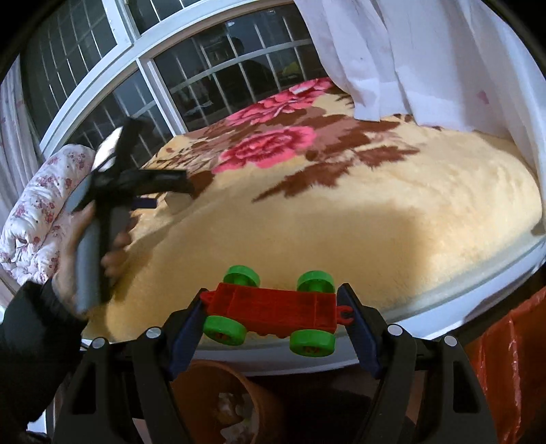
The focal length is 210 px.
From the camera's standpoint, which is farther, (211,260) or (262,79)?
(262,79)

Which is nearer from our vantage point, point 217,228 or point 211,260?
point 211,260

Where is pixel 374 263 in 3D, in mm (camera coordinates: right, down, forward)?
(67, 18, 130)

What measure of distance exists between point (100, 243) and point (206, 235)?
0.118 meters

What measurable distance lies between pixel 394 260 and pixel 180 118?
0.803 meters

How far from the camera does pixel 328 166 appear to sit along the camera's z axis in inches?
9.32

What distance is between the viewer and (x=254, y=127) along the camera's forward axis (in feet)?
1.629

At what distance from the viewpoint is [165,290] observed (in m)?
0.176

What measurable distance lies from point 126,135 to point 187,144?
0.501 meters

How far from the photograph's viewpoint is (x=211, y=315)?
8.9 centimetres

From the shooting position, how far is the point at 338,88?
0.516 metres

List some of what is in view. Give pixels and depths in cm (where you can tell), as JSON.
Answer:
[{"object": "orange plastic bag", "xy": [508, 362]}, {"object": "orange bin", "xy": [218, 403]}, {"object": "rolled floral quilt", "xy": [38, 212]}, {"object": "cube", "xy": [176, 205], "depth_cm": 32.3}, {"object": "barred window", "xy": [205, 79]}]

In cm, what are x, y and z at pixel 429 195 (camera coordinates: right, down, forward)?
(13.6, -3.6, 14.5)

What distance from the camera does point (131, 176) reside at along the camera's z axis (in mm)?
175

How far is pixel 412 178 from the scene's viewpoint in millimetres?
169

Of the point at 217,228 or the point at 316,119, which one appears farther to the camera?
the point at 316,119

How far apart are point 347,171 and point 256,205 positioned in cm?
10.6

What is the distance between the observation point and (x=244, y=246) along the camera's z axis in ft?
0.583
